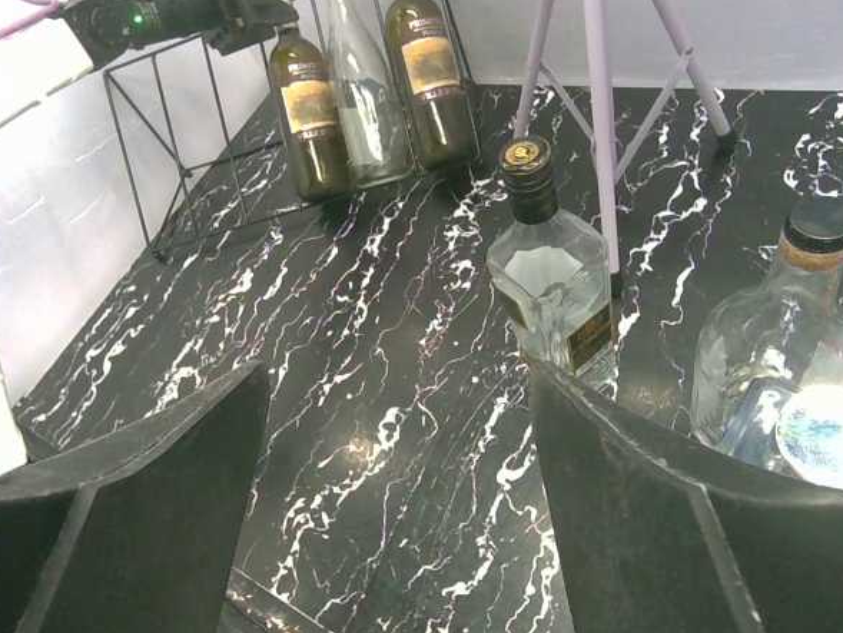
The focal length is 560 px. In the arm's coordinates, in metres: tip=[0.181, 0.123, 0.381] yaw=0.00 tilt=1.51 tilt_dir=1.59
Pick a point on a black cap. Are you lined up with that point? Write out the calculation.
Black cap: pixel (820, 225)
Where the gripper would land if lowered vertically: (566, 599)
Offset right in the picture ≈ 0.164 m
Offset up in the picture ≈ 0.107 m
Picture right, in the arm's axes = (cos(yaw), sin(yaw)) = (cos(0.00), sin(0.00)) = (1.000, 0.000)
Picture up, in the arm's axes = (-sin(yaw), cos(yaw)) = (0.000, 1.000)
Move = offset right * picture right + offset up * picture up = 0.164 * (1.000, 0.000) + 0.107 * (0.000, 1.000) = (0.164, 0.107) m
Target = tip + move = (0.181, 0.123) + (0.164, 0.107) = (0.345, 0.230) m
Length of the move = sqrt(0.164^2 + 0.107^2) = 0.196 m
Lined up (within 0.02 m)? 0.196 >= 0.02, so no
